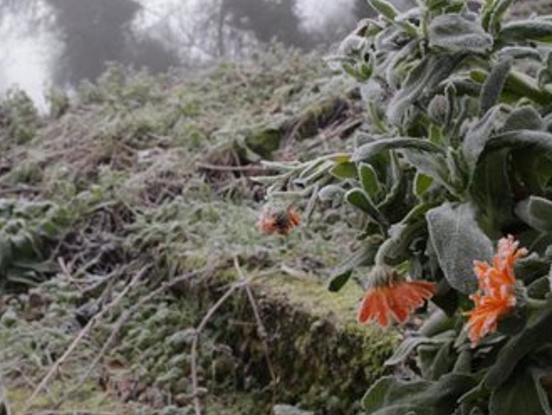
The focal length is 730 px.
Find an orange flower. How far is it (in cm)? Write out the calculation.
Pixel: (494, 288)
Edges: (475, 343), (512, 237)
Size in pixels = sqrt((512 - 475)^2 + (343 - 237)^2) = 112 px
Actual size ≈ 5.8 cm
Distance from the camera = focal length * actual size / size in pixels = 730 * 5.8 / 112 = 37.8 cm
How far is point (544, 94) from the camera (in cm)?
47.7
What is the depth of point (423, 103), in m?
0.483
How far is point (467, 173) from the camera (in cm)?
44.3
